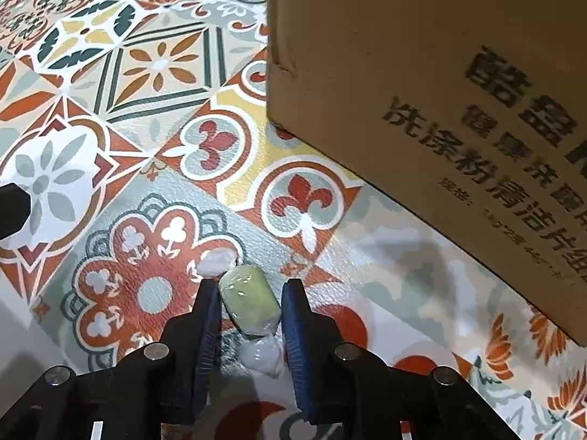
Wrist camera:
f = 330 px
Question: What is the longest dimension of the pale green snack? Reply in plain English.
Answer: That's around 3 centimeters.

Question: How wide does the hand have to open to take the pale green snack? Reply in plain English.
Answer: 2 centimeters, roughly.

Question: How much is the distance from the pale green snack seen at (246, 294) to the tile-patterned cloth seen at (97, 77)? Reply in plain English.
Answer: Looks like 16 centimeters.

